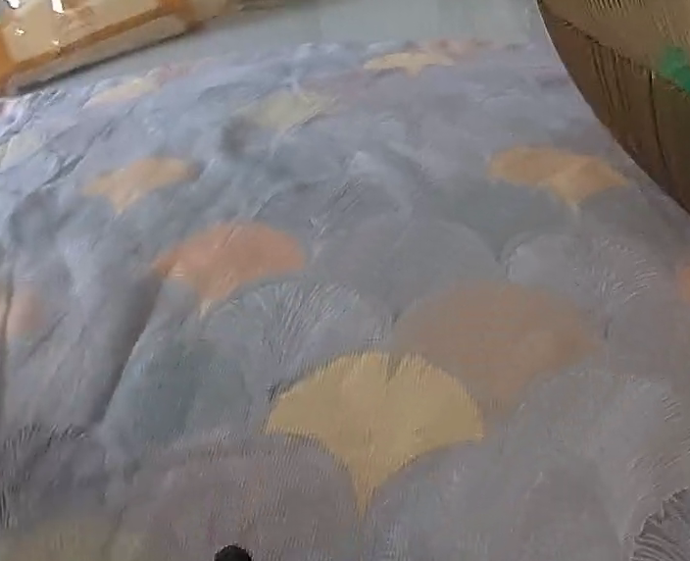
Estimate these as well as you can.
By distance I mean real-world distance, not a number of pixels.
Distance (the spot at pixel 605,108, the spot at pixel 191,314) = 6 in.
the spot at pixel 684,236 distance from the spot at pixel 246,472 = 7 in.
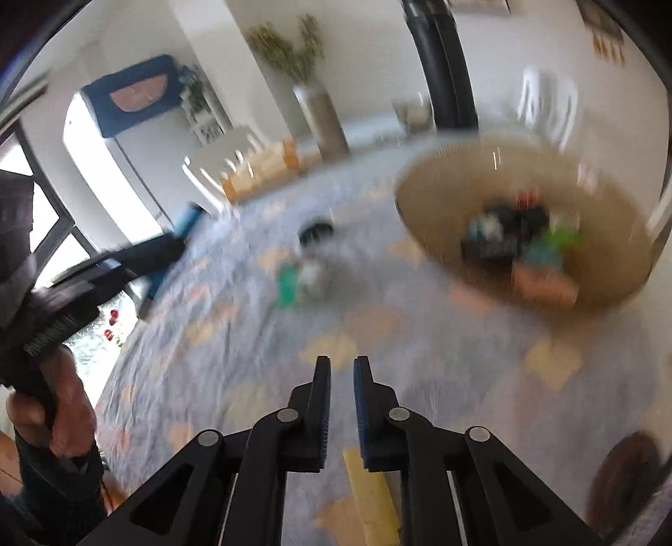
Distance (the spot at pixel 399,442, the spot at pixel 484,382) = 5 in.
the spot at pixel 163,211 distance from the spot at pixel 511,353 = 48 in.
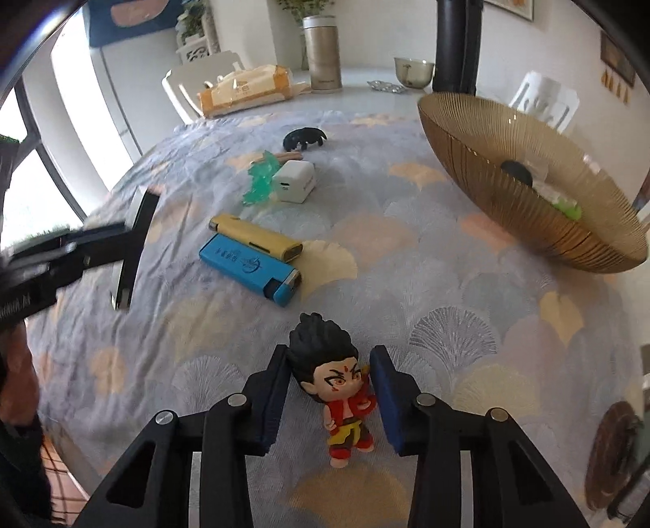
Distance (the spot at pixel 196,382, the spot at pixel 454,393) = 6 in.
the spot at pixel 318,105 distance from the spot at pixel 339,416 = 18 in.
